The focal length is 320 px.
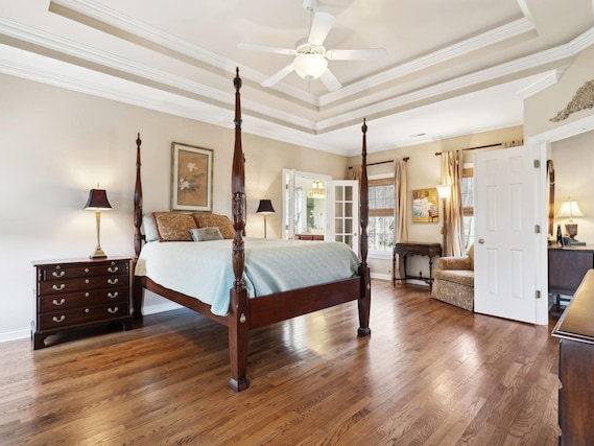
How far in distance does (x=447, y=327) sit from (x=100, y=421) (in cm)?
325

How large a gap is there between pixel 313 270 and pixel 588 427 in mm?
2014

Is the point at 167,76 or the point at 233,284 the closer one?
the point at 233,284

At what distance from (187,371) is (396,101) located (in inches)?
159

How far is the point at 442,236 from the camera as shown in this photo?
5675 millimetres

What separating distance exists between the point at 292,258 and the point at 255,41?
2.38 metres

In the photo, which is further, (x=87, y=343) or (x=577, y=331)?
(x=87, y=343)

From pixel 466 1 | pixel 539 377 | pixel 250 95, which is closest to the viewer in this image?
pixel 539 377

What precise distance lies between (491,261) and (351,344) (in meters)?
2.29

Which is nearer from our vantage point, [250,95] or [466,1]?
[466,1]

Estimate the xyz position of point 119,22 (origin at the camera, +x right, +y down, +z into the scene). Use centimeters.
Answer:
(-167, -189, 296)

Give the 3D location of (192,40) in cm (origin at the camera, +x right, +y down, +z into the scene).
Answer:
(-110, -192, 334)

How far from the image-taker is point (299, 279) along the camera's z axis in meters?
2.67

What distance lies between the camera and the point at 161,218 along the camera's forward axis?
3734 millimetres

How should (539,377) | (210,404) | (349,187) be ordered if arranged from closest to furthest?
(210,404)
(539,377)
(349,187)

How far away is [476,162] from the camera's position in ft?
13.9

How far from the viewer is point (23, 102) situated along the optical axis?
3.10 m

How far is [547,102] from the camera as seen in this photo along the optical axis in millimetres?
3515

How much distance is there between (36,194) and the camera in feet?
10.4

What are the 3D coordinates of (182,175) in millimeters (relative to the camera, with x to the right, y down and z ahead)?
(-1543, -628, 4245)

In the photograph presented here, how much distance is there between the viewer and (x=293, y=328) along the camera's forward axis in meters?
3.48

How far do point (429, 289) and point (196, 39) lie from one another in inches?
197

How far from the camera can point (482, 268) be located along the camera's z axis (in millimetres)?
4164
